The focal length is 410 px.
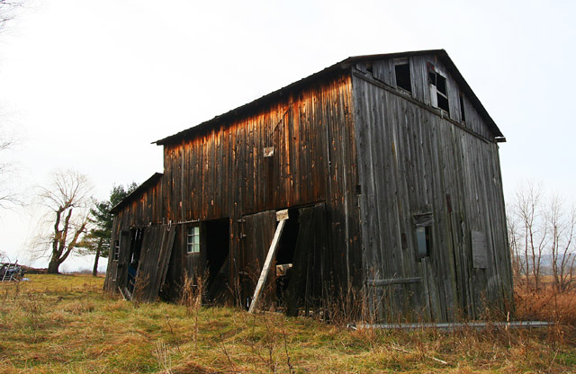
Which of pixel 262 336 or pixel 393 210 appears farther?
pixel 393 210

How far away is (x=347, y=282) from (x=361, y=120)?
3.74 meters

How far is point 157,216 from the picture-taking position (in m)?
15.4

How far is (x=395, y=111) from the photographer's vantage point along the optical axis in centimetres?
1058

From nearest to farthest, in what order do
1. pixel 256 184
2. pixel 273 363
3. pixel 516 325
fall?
pixel 273 363
pixel 516 325
pixel 256 184

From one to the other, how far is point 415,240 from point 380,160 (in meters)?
2.21

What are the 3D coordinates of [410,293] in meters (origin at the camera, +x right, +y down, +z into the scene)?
(2.85, 2.47, 9.46)

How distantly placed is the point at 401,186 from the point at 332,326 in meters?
4.08

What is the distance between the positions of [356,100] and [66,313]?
855 centimetres

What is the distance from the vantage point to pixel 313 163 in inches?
398

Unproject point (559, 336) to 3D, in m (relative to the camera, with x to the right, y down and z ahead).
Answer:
(4.57, 2.53, 6.88)

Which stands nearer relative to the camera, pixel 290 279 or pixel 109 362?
pixel 109 362

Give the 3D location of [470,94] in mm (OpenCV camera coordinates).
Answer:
(6248, -3163, 14000)

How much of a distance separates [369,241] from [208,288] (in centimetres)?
663

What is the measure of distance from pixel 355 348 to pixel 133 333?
156 inches

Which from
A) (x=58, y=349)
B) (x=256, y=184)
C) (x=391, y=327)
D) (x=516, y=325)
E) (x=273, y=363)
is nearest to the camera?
(x=273, y=363)

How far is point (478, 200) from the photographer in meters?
13.1

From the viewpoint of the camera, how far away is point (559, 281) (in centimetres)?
3000

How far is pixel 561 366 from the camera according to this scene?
554 cm

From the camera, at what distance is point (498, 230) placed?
14.0 meters

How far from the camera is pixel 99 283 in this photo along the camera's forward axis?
87.5ft

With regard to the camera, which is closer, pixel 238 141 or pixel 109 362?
pixel 109 362

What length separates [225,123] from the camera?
13141 millimetres
